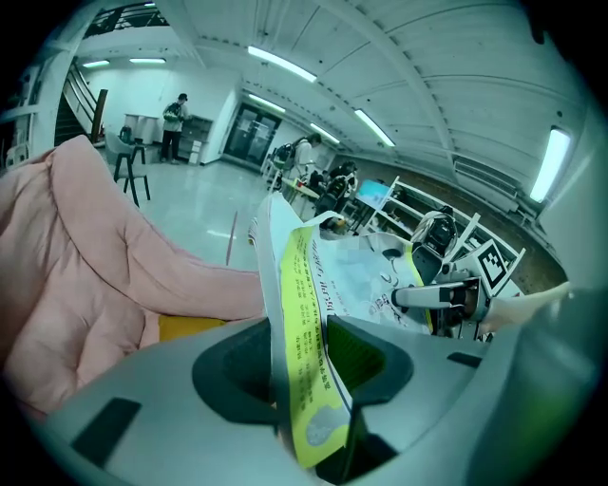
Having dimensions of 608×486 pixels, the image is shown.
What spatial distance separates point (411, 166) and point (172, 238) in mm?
5167

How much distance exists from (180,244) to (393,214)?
391.6 centimetres

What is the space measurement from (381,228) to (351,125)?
10.517 feet

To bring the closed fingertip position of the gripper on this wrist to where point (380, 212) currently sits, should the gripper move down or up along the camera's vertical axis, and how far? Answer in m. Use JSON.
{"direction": "up", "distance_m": 0.867}

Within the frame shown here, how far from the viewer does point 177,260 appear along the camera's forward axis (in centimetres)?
31.9

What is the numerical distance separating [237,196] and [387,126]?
372.4 centimetres

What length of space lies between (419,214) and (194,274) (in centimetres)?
344.5

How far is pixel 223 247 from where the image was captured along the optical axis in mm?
1303

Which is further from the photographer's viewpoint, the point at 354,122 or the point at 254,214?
the point at 354,122

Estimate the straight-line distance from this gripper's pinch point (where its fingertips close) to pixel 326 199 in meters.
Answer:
2.82

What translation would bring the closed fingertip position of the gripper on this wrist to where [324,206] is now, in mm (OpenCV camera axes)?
(415, -828, 2689)

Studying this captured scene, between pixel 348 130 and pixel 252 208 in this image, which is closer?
pixel 252 208

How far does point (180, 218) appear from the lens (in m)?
1.29

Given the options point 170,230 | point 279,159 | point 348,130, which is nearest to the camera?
point 170,230

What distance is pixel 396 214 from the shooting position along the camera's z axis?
3337mm

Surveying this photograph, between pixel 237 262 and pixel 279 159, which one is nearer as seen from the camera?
pixel 237 262

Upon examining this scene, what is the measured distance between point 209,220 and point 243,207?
2.662 ft

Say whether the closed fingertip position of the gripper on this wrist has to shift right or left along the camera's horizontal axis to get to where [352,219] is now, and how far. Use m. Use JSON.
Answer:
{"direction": "right", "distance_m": 1.597}

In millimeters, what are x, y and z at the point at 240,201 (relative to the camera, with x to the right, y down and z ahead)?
(-1114, -782, 2409)

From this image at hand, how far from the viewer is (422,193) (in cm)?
241.1

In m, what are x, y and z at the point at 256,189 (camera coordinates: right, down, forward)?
(-1.210, -1.472, 3.555)

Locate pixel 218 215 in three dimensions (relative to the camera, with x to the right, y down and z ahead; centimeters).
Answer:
(-109.9, -38.1, 169.2)

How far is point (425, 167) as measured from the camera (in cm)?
283.5

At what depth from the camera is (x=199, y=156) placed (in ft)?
10.16

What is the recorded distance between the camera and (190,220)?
135.2 centimetres

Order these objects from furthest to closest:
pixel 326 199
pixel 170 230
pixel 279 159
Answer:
pixel 326 199 → pixel 279 159 → pixel 170 230

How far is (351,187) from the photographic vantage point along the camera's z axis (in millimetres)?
2650
